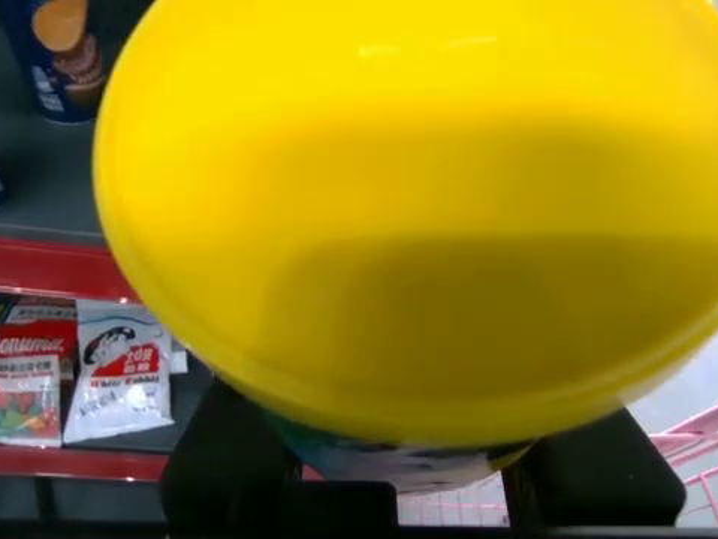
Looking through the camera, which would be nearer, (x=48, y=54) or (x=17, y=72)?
(x=48, y=54)

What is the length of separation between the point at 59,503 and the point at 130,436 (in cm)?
42.3

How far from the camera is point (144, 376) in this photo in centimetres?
68.1

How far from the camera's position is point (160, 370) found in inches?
27.07

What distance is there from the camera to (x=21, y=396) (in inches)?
25.62

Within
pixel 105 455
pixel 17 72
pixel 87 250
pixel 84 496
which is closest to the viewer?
pixel 87 250

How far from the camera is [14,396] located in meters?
0.649

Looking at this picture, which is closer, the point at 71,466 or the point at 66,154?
the point at 66,154

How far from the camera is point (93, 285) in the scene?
346 millimetres

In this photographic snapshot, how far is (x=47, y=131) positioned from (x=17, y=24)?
0.082 meters

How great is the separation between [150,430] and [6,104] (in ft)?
1.412

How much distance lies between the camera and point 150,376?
2.237 feet

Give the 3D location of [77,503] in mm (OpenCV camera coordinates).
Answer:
(-529, 439, 922)

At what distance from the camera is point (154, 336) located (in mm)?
709

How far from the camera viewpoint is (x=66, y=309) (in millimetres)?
731

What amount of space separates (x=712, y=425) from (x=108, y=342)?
2.428 feet

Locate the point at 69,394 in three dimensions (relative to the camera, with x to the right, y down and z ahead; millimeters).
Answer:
(-393, 170, 668)

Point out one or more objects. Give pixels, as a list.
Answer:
- yellow plastic lid [443,210]
